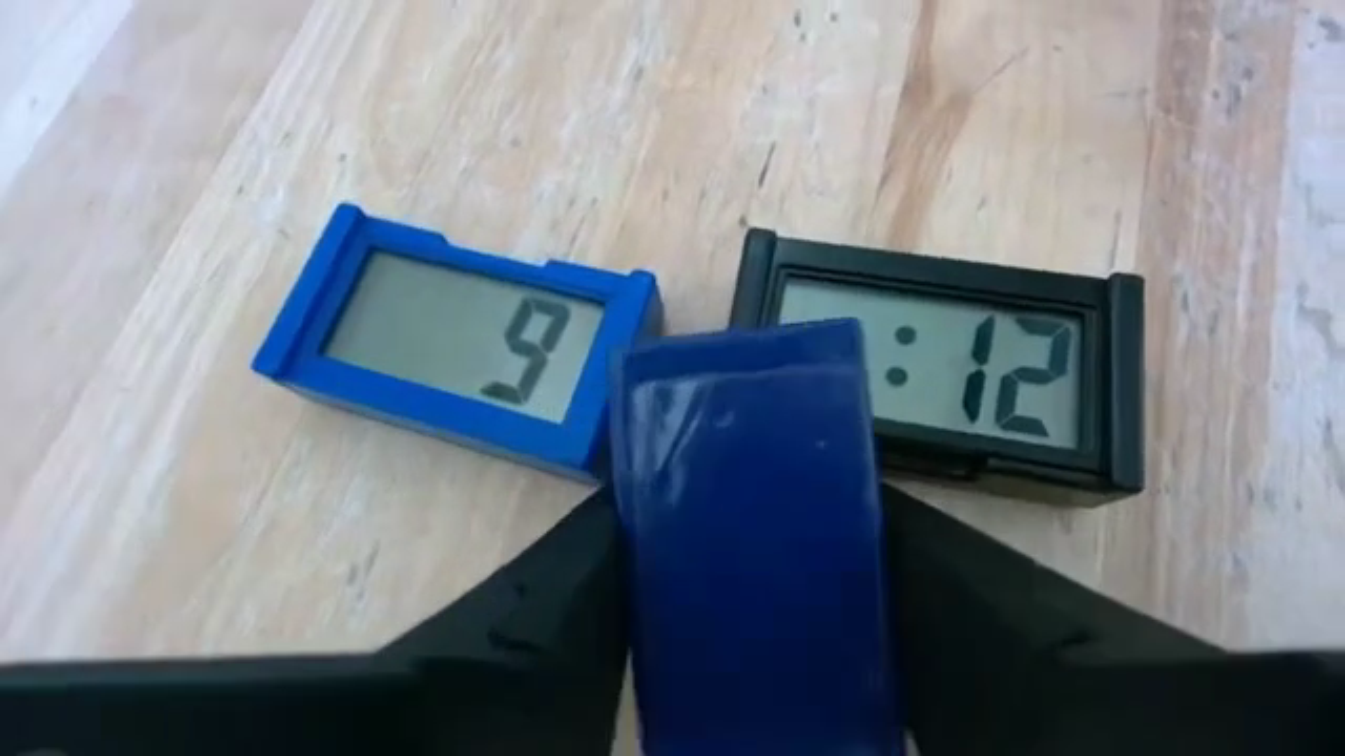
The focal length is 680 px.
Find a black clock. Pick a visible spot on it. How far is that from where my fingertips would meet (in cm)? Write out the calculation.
Where the fingertips would meet: pixel (741, 505), depth ~ 11.0 cm
Black clock: pixel (1001, 345), depth ~ 11.0 cm
Forward = object depth - fingertip depth = 11.0 - 11.0 = 0.0 cm
Right of the fingertips ~ 4.2 cm
Down from the fingertips ~ -2.6 cm
Distance = sqrt(forward**2 + right**2 + down**2) = sqrt(0.0**2 + 4.2**2 + (-2.6)**2) = 4.9 cm
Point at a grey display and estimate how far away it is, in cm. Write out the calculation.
Position in the image: (478, 337)
Edges: (446, 389), (478, 276)
Size in pixels = sqrt((478 - 446)**2 + (389 - 276)**2) = 117 px
True size ~ 2.1 cm
Distance from the camera = focal length * true size / size in pixels = 680 * 2.1 / 117 = 12.2 cm
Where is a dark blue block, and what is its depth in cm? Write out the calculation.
Position in the image: (745, 471)
Edges: (631, 562), (882, 536)
Size in pixels = sqrt((882 - 631)**2 + (562 - 536)**2) = 252 px
True size ~ 3.2 cm
Distance from the camera = focal length * true size / size in pixels = 680 * 3.2 / 252 = 8.6 cm
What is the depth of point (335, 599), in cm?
12.3
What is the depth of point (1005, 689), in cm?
6.5
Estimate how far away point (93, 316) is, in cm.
14.3
